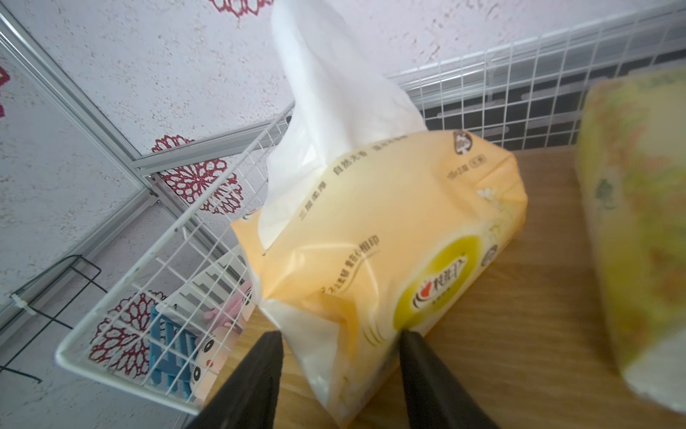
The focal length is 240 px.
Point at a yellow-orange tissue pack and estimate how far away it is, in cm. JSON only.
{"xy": [382, 246], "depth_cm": 8.3}
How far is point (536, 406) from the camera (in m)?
0.085
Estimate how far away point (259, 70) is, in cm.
35.9
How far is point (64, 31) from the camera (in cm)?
38.2
